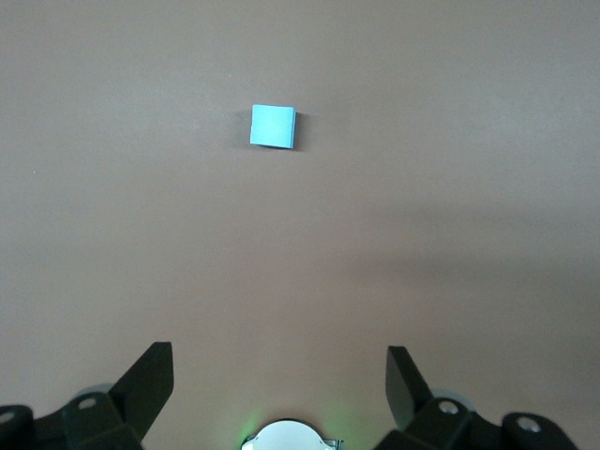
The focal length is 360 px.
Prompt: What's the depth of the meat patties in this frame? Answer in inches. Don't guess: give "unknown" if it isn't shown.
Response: unknown

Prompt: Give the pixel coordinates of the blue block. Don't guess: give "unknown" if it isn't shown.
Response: [274, 127]

